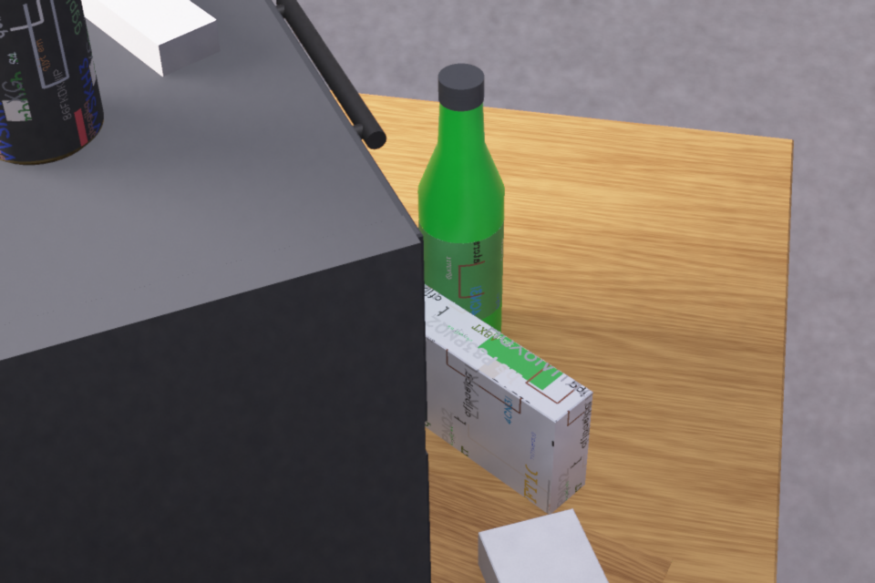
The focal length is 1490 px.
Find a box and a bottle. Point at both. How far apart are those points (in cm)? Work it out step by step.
Box: at (505, 405), depth ≈ 95.9 cm
Bottle: at (463, 201), depth ≈ 100.0 cm
Difference in the image plane ≈ 13.6 cm
Depth difference = 100.0 - 95.9 = 4.1 cm
Straight-line distance = √(difference in the image plane² + depth difference²) = √(13.6² + 4.1²) = 14.2 cm
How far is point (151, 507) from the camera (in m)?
0.596
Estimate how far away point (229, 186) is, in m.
0.590
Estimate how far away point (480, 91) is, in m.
0.961
